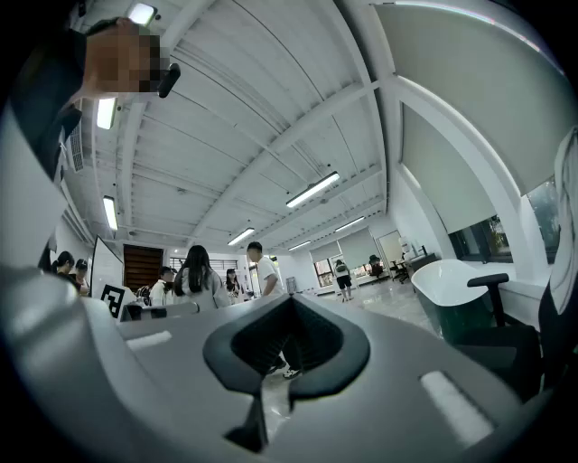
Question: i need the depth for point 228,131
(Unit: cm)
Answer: 134.6 centimetres

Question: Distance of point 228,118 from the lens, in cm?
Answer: 106.3 centimetres

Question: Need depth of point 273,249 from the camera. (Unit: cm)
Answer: 447.4 centimetres

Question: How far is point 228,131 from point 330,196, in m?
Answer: 2.390 metres

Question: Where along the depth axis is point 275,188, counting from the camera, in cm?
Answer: 254.1 centimetres

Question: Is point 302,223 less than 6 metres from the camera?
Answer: yes

